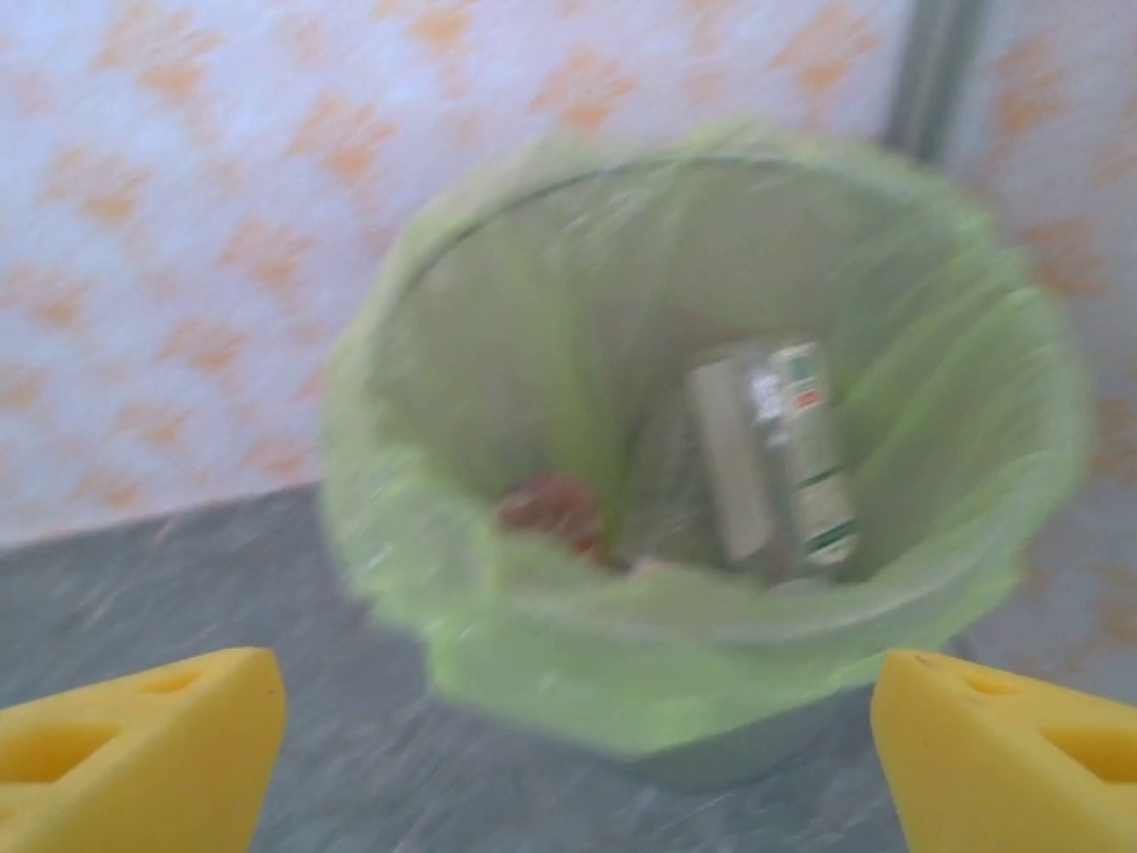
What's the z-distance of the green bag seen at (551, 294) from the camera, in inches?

It's about 14.7 in away.

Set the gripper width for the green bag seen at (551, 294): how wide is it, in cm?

26.7 cm

